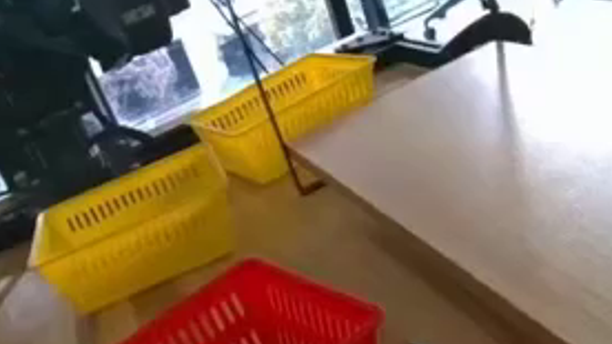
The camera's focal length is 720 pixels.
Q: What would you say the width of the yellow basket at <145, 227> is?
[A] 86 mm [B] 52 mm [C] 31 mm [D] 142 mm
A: D
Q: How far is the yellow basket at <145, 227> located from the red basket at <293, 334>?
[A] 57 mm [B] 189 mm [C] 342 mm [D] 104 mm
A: B
